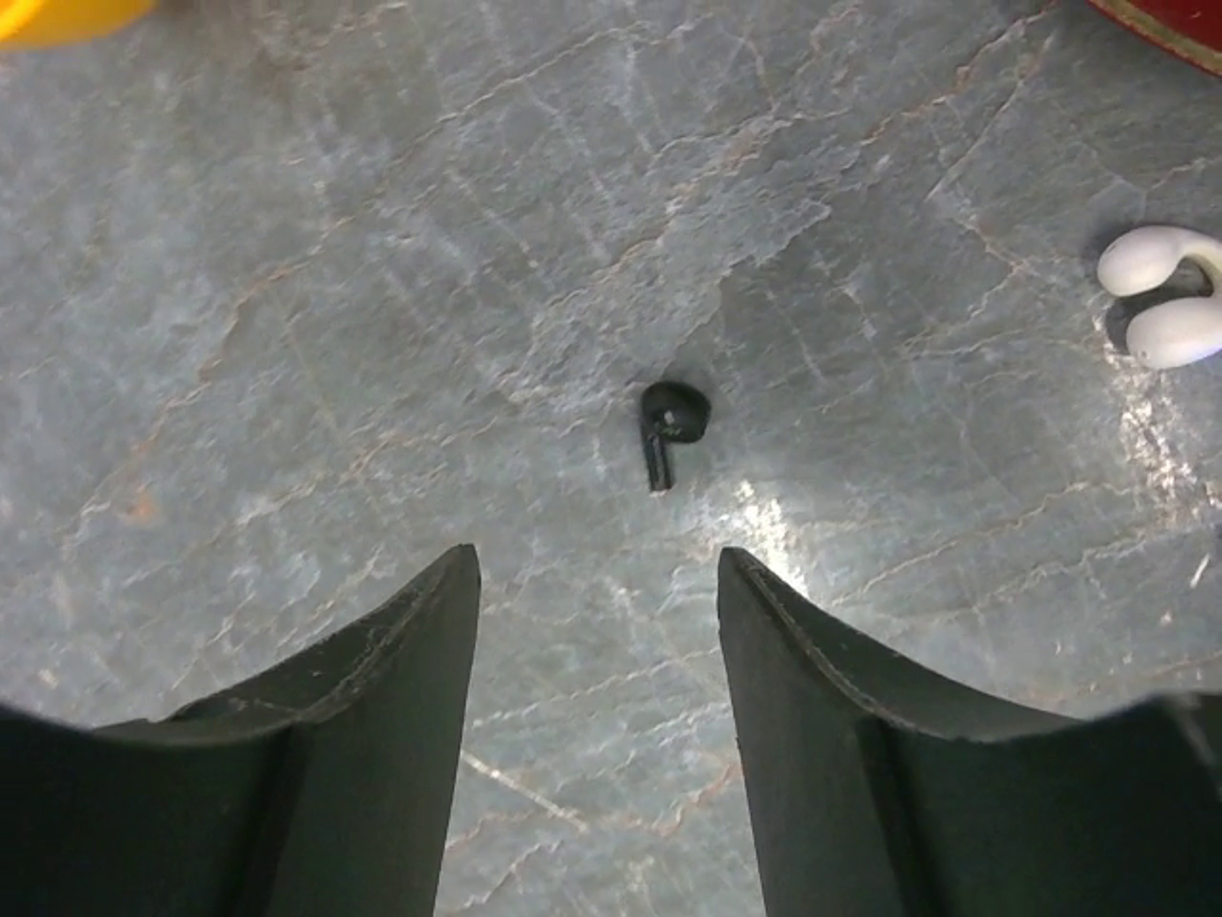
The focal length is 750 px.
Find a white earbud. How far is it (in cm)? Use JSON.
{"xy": [1177, 333], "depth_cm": 14.1}
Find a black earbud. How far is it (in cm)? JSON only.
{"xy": [676, 411], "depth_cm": 18.5}
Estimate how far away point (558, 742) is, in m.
0.241
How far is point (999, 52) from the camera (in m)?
0.148
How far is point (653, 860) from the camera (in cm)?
24.1
